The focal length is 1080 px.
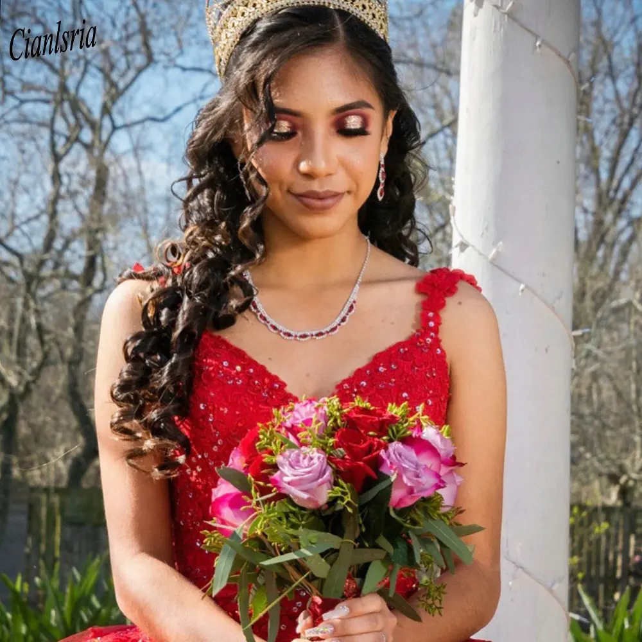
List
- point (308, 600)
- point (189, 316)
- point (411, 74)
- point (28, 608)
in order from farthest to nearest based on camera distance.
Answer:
point (411, 74) > point (28, 608) > point (189, 316) > point (308, 600)

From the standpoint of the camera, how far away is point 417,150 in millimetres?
3250

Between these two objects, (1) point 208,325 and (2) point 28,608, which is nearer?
(1) point 208,325

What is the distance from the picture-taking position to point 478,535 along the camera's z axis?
9.36ft

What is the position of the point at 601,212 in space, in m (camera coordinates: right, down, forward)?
(2.58, -1.00, 9.96)

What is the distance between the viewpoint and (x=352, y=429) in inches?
84.4

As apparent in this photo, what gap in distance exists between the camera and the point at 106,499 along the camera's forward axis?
9.55ft

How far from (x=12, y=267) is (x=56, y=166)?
3.45 ft

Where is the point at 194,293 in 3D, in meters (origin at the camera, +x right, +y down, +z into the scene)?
(-0.35, -0.08, 3.01)

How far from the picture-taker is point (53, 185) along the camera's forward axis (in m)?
9.65

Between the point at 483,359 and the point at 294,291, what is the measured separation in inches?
22.3

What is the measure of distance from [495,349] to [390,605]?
2.94 ft

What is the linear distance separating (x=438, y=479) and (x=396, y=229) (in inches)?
53.2

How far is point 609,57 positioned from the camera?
9.83 meters

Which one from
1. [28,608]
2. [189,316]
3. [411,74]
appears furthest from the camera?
[411,74]

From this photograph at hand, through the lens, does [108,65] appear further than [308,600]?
Yes

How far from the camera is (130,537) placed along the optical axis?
111 inches

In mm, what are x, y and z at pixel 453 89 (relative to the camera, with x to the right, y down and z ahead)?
(1193, -2083, 9750)

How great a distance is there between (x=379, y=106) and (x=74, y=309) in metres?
7.51

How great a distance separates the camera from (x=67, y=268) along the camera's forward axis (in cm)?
988

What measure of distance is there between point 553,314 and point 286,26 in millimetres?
1106

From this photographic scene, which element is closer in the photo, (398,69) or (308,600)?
(308,600)

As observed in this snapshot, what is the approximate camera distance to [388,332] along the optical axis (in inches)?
120
